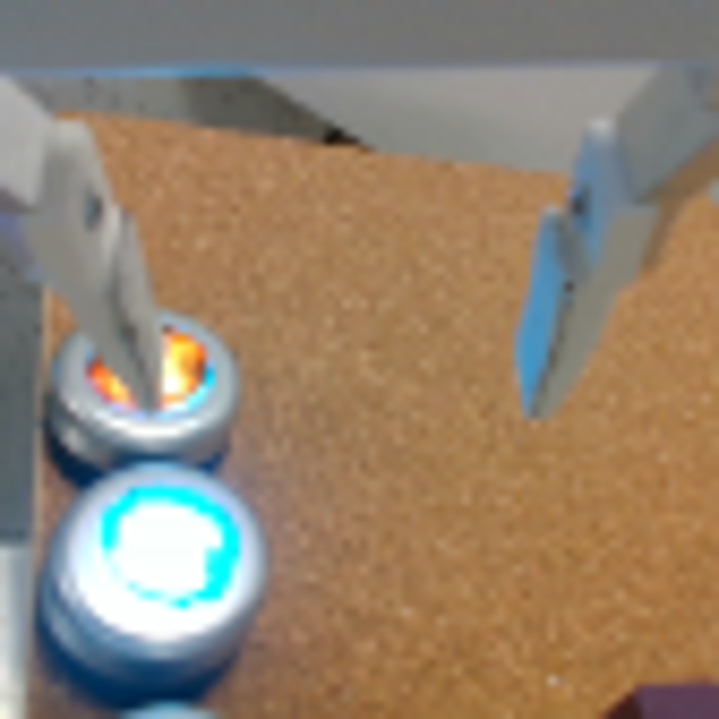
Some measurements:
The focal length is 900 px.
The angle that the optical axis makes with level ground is 45°.
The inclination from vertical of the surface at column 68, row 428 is 6°.
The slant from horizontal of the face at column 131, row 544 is 3°.
